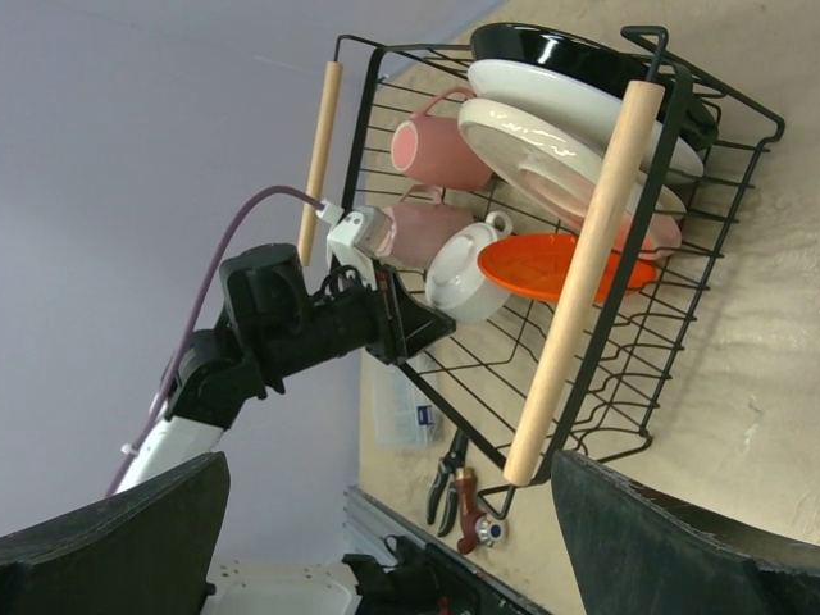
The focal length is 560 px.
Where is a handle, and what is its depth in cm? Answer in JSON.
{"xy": [627, 146], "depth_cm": 29.1}
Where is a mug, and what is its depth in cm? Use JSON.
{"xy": [434, 159], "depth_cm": 62.0}
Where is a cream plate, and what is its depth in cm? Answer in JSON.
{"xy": [559, 99], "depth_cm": 36.3}
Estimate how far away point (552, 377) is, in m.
0.34
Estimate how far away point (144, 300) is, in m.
0.85
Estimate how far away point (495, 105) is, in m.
0.40
